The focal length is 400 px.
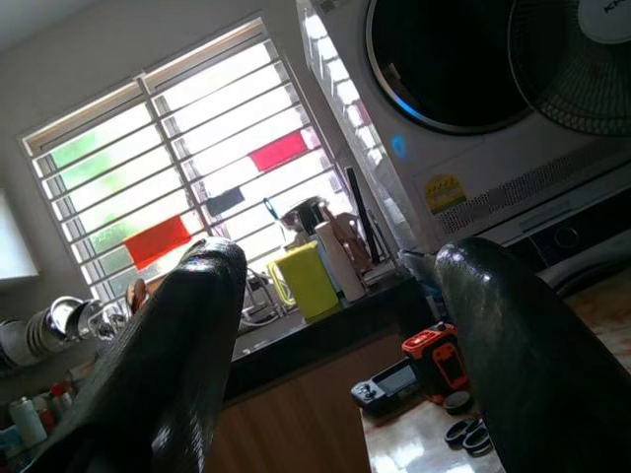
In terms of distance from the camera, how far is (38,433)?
1.276 meters

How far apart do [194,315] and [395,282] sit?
1.021m

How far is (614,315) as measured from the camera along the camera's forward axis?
0.597 meters

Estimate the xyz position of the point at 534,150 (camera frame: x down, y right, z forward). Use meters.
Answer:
(-0.196, 0.497, 0.910)

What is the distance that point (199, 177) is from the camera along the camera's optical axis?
164.3 centimetres

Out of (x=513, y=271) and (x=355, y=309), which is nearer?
(x=513, y=271)

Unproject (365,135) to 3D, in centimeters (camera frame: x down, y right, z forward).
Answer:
(-27.0, 12.6, 107.6)

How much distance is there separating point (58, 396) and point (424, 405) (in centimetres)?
136.9

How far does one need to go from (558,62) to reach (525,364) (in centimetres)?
70.6

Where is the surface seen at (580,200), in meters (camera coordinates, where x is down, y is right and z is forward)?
(-0.081, 0.607, 0.917)

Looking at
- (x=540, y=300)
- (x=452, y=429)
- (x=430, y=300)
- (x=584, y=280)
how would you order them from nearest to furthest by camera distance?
(x=540, y=300)
(x=452, y=429)
(x=584, y=280)
(x=430, y=300)

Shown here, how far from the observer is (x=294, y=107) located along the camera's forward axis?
5.224 feet

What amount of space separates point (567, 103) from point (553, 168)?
337mm

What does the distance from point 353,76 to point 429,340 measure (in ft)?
2.072

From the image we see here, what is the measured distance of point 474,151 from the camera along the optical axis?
0.914 meters

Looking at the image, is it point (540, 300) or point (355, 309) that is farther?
point (355, 309)

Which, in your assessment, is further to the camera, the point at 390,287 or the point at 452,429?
the point at 390,287

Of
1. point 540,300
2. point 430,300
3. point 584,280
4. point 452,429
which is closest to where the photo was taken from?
point 540,300

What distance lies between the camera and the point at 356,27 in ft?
3.043

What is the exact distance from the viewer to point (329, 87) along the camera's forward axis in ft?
4.114

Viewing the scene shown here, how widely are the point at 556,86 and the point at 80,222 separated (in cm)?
179.2

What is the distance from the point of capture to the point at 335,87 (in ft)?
3.816

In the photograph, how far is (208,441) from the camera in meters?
0.075
